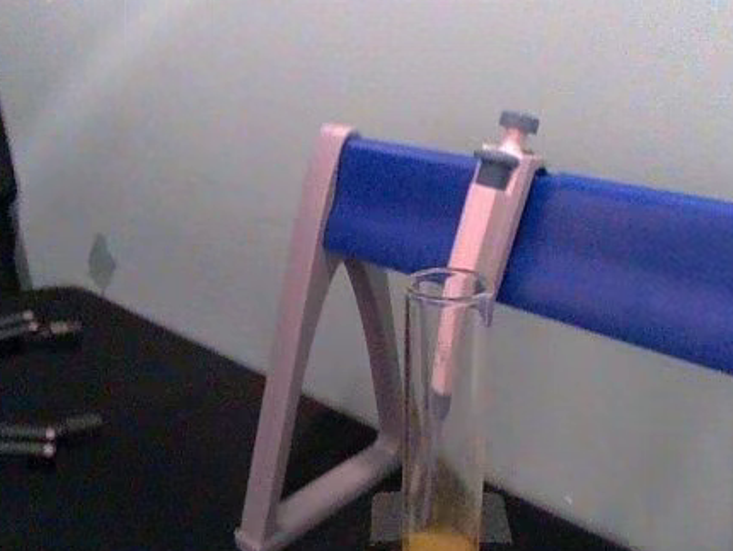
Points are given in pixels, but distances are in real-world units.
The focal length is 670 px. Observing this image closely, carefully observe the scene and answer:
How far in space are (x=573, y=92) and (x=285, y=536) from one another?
34.2 centimetres

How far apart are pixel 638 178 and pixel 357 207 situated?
0.559ft

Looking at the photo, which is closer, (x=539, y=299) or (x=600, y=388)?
(x=539, y=299)

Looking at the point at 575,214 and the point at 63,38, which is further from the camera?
the point at 63,38

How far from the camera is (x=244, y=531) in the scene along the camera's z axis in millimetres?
441

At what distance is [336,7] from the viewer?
1.704ft

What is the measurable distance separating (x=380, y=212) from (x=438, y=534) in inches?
10.39

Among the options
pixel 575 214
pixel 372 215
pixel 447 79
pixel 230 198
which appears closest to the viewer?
pixel 575 214

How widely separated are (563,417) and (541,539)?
8.7cm

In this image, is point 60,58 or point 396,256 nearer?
point 396,256

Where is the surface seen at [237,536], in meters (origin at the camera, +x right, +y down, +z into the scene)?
(-0.085, 0.173, 0.444)

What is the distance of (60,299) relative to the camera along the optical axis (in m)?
0.848

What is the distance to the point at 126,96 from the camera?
728 millimetres

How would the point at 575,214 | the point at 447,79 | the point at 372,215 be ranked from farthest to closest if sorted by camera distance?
the point at 447,79 → the point at 372,215 → the point at 575,214

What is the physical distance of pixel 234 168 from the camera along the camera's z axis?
2.110ft

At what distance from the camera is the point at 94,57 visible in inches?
29.41

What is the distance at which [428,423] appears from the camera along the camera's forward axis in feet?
0.398

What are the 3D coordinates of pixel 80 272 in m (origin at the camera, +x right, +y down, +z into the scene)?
(-0.368, -0.004, 0.889)

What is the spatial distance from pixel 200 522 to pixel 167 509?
0.029 metres

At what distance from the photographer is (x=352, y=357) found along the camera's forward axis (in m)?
0.597

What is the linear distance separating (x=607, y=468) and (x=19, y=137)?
82.9 cm

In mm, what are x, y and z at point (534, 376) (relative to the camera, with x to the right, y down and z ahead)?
(121, 72, 474)

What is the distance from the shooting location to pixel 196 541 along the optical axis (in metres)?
0.449
